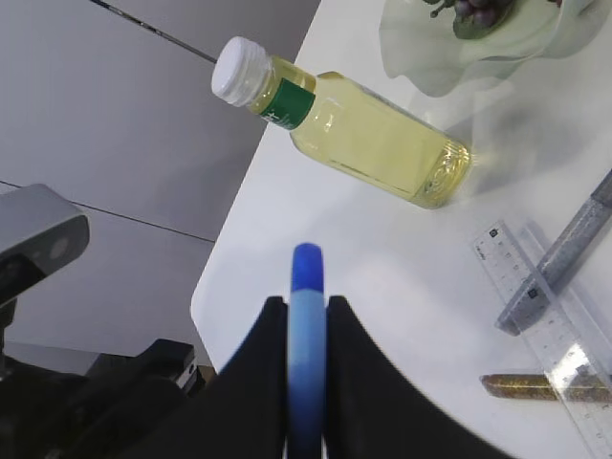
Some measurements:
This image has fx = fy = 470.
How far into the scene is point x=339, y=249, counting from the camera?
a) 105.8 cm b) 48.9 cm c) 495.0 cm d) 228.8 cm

b

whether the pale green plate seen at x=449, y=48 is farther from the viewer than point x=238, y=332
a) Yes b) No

b

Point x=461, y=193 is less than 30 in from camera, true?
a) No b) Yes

b

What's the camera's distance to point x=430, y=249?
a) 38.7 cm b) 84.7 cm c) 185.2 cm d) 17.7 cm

a

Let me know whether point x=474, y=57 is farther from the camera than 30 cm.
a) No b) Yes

b

